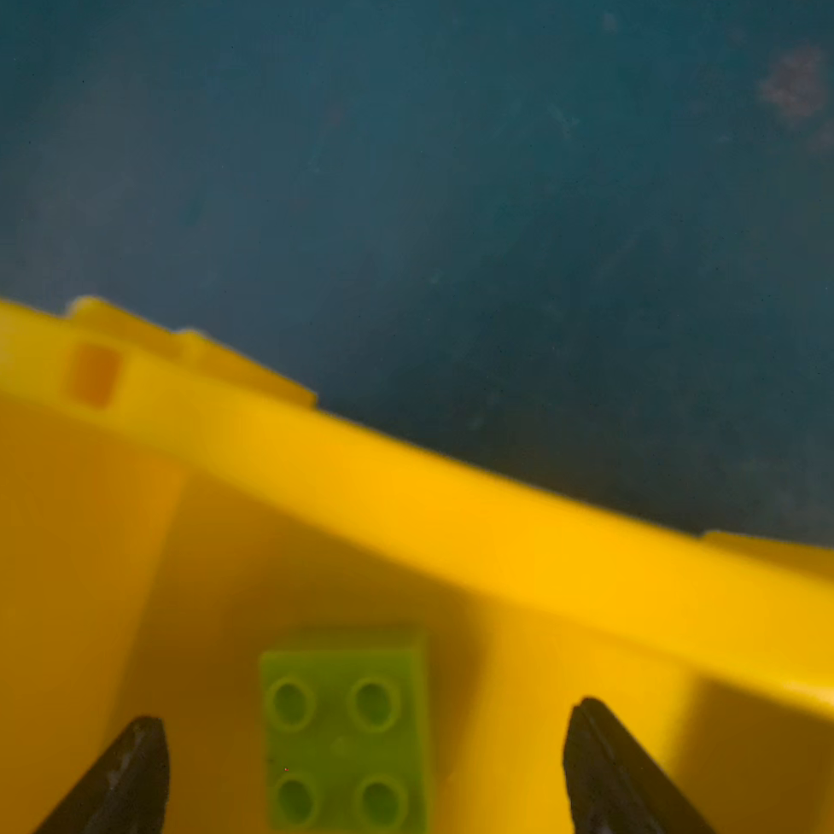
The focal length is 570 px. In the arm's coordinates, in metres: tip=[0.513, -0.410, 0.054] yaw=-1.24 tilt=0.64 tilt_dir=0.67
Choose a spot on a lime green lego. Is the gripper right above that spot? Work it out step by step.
Lime green lego: at (345, 681)
Where the gripper would land: (374, 697)
Gap right in the picture ≈ -0.006 m
Gap up in the picture ≈ 0.002 m
Picture right, in the arm's axes = (cos(yaw), sin(yaw)) = (cos(-1.24), sin(-1.24)) = (0.325, -0.946)
Picture up, in the arm's axes = (-sin(yaw), cos(yaw)) = (0.946, 0.325)
Move = gap right × picture right + gap up × picture up = -0.006 × (0.325, -0.946) + 0.002 × (0.946, 0.325) = (0.000, 0.006) m
New position = tip + move = (0.513, -0.410) + (0.000, 0.006) = (0.513, -0.404) m
Distance to move = √(0.000² + 0.006²) = 0.006 m
Lined up (within 0.02 m)? 0.006 < 0.02, so yes
